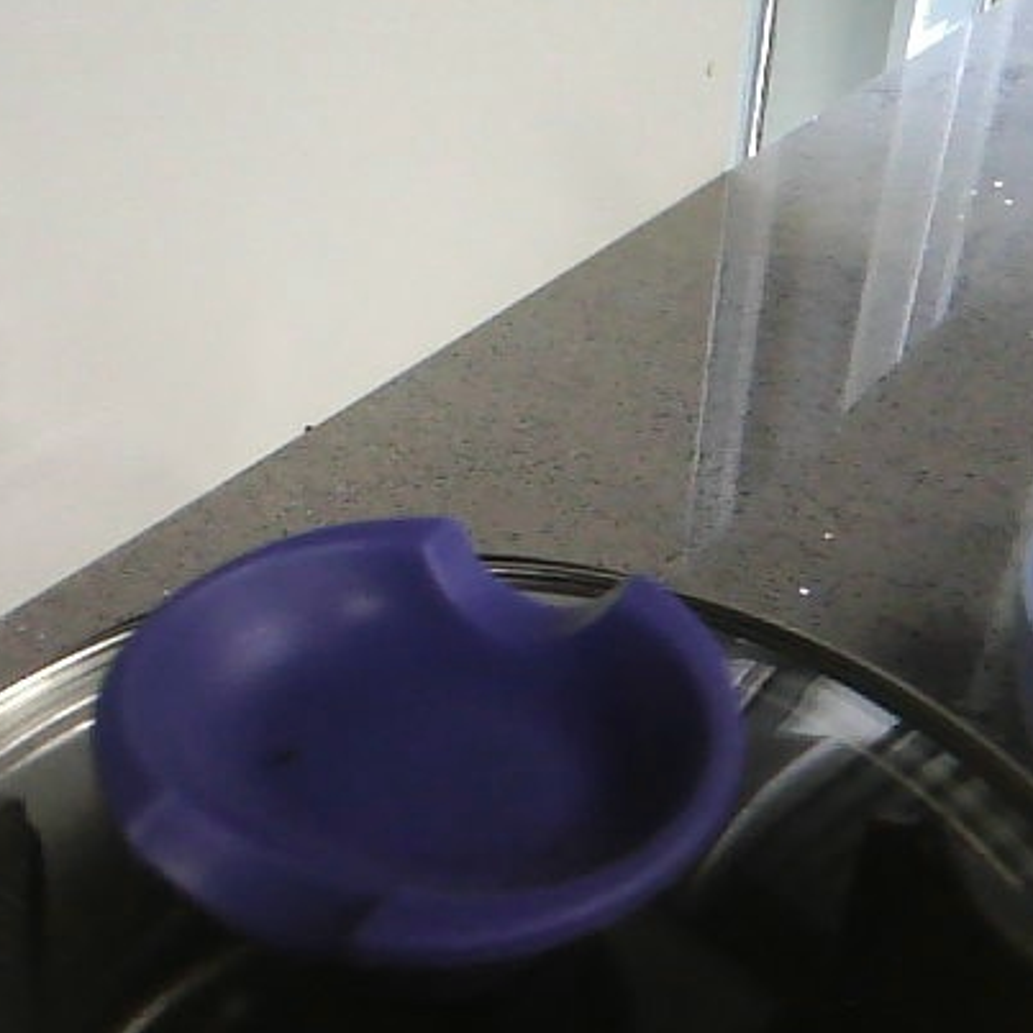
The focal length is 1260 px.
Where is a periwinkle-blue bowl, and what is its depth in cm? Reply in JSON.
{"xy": [390, 760], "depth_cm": 14.2}
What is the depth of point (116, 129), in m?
0.390
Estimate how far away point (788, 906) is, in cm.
19.9
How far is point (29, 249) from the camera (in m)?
0.382
